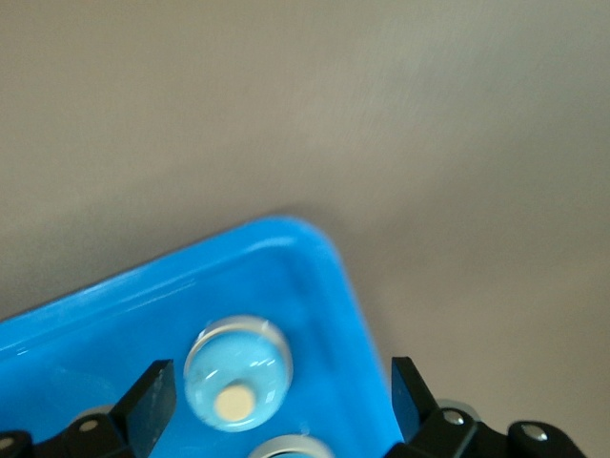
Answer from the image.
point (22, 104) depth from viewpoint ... 20.7 centimeters.
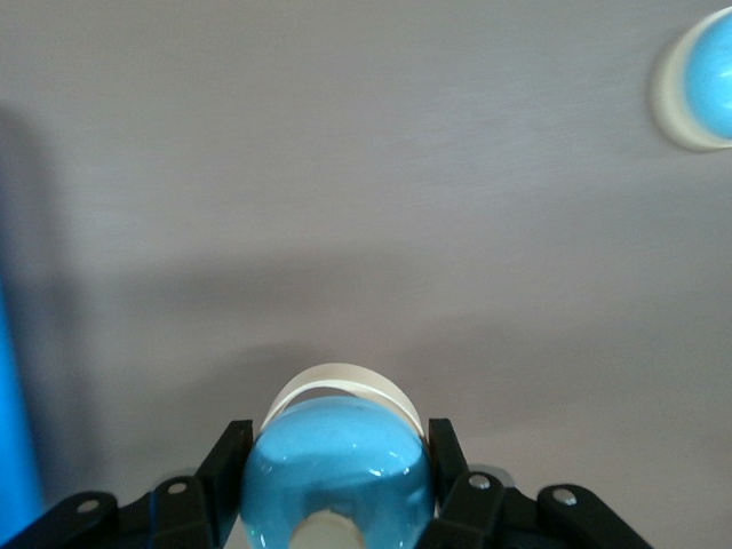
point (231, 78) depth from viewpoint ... 21.7 centimeters.
